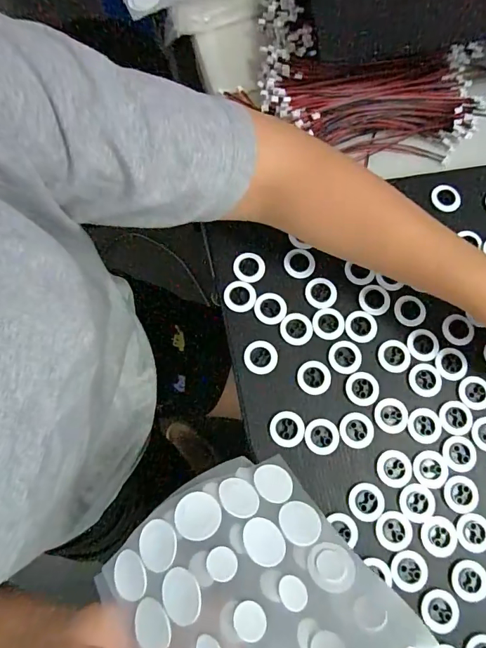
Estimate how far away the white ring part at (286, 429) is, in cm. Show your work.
Opposite edges: (286, 410), (286, 448)
Actual span: about 3.1 cm
Apparent span = 448 - 410 = 38 px
Focal length: about 410 px
Distance = focal length * actual span / apparent span = 410 * 3.1 / 38 = 33.4 cm
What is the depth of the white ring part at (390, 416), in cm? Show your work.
Opposite edges: (390, 397), (390, 434)
Actual span: about 3.0 cm
Apparent span = 434 - 397 = 37 px
Distance = focal length * actual span / apparent span = 410 * 3.0 / 37 = 33.2 cm
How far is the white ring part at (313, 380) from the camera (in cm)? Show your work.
Opposite edges: (313, 360), (313, 395)
Actual span: about 3.0 cm
Apparent span = 395 - 360 = 35 px
Distance = focal length * actual span / apparent span = 410 * 3.0 / 35 = 35.1 cm
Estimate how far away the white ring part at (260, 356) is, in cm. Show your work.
Opposite edges: (260, 340), (260, 375)
Actual span: about 3.0 cm
Apparent span = 375 - 340 = 35 px
Distance = focal length * actual span / apparent span = 410 * 3.0 / 35 = 35.1 cm
